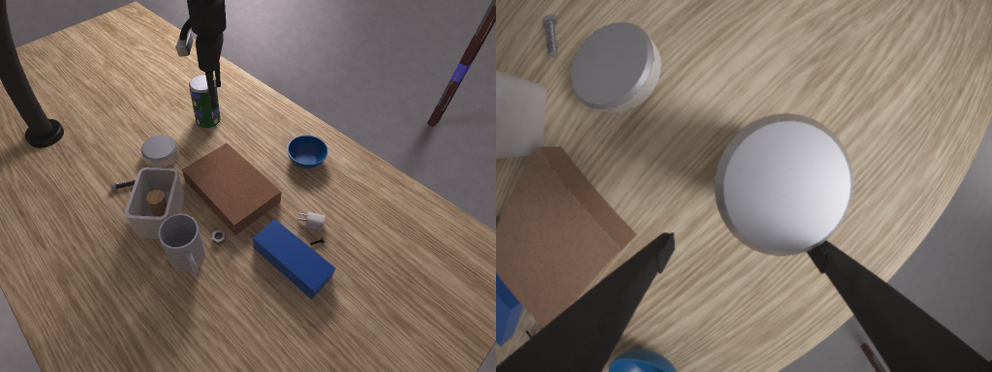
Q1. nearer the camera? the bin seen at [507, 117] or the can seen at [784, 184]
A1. the can

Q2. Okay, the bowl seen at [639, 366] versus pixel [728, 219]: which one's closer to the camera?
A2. pixel [728, 219]

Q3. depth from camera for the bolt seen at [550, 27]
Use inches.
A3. 6.7 inches

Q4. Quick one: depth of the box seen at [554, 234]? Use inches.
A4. 7.0 inches

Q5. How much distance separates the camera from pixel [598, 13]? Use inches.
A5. 7.4 inches

